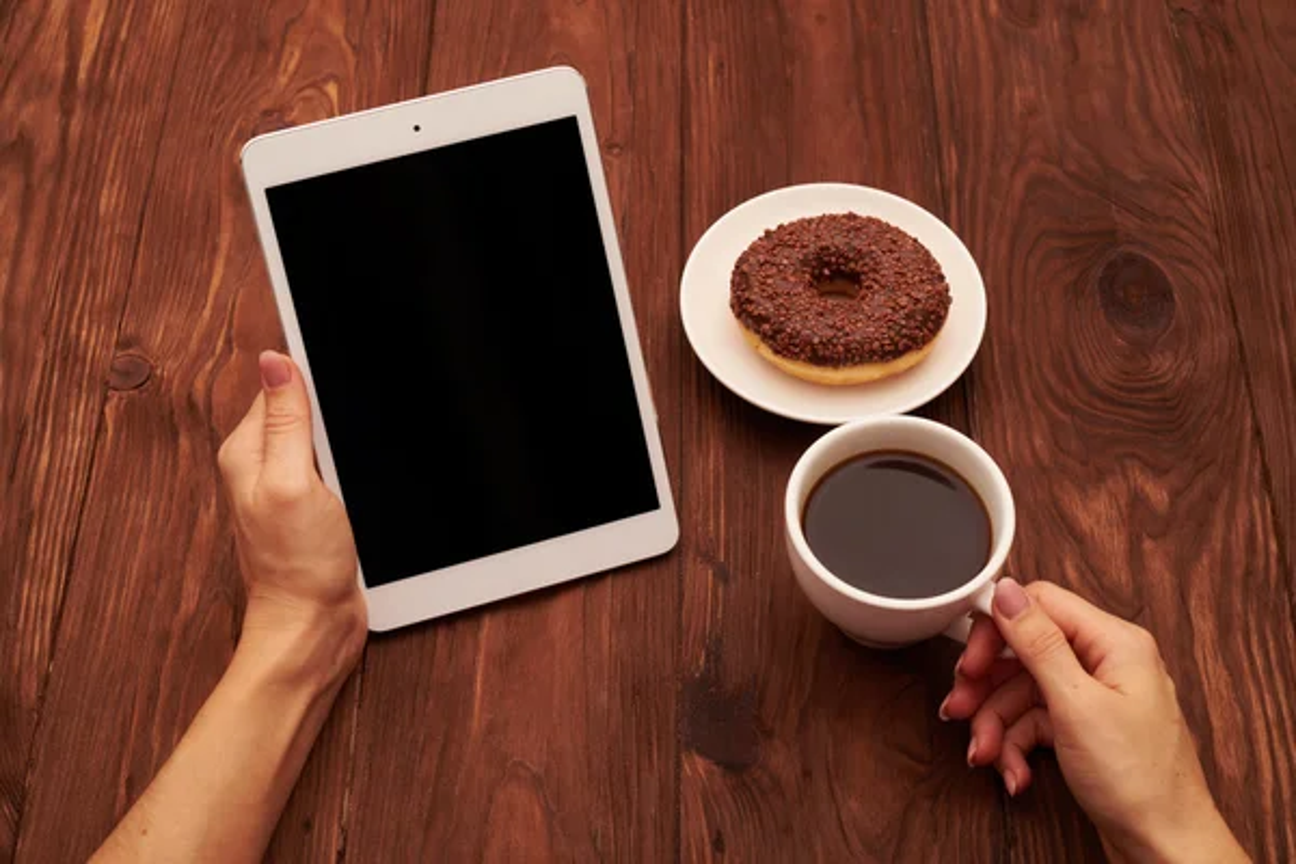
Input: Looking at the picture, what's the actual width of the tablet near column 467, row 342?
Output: 138 millimetres
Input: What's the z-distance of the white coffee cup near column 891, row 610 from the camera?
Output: 759 millimetres
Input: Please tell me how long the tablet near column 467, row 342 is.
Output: 209 millimetres
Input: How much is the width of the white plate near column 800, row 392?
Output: 136 millimetres
